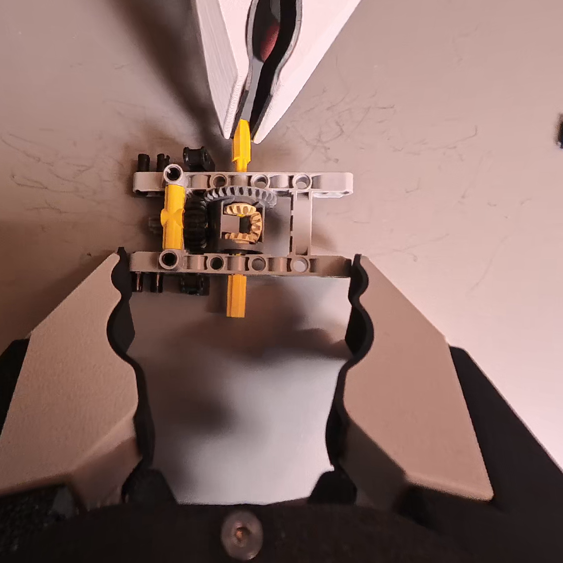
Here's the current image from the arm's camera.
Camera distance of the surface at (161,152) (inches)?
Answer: Around 6.0 in.
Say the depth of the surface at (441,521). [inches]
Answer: 2.3 in.
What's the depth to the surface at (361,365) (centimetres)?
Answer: It's 8.4 cm away.
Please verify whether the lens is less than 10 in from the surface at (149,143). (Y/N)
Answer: Y
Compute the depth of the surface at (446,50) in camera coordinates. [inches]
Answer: 7.3 in, roughly.
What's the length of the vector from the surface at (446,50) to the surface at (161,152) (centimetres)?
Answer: That's roughly 14.6 cm.
